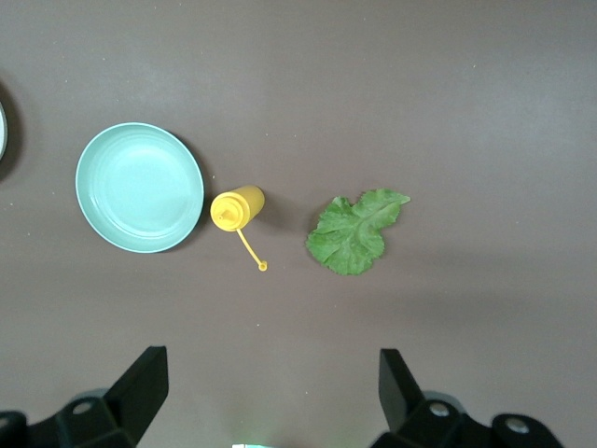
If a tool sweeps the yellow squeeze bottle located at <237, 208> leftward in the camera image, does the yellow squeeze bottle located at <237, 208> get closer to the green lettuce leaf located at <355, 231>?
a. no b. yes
a
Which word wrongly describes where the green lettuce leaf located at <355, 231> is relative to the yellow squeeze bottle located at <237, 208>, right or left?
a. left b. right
a
